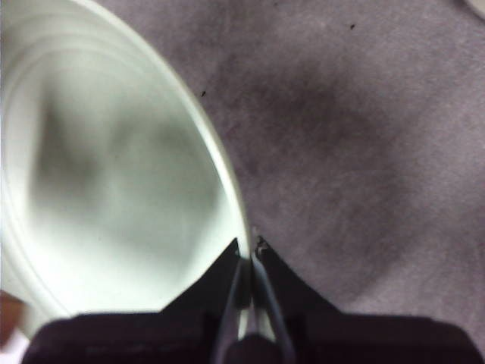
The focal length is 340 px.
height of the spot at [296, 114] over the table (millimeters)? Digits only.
0
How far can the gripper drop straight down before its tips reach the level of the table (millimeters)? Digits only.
94
